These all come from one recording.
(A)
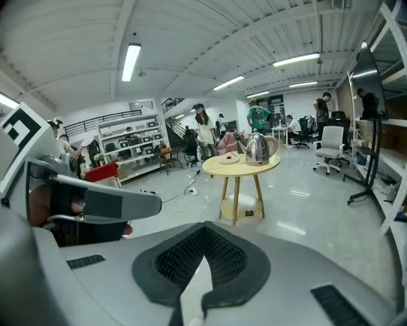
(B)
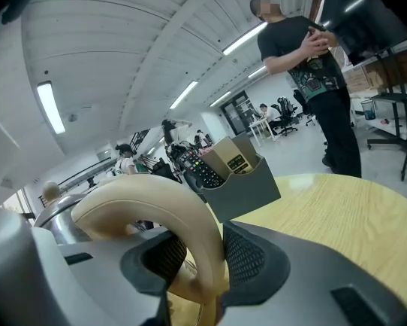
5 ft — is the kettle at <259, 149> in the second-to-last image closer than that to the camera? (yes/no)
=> Yes
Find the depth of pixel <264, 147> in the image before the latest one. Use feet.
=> Roughly 2.1 ft
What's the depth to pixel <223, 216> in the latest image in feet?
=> Roughly 0.9 ft
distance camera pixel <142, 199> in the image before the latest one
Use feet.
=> Roughly 0.3 ft
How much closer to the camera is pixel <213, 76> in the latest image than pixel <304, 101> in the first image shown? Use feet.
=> 2.1 ft
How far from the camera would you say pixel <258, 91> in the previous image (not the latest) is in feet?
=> Roughly 16.1 ft
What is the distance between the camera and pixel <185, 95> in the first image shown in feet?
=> Roughly 15.0 ft
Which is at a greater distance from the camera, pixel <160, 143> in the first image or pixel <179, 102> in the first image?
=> Pixel <179, 102> in the first image
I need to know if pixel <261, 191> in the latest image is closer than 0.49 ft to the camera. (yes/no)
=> No
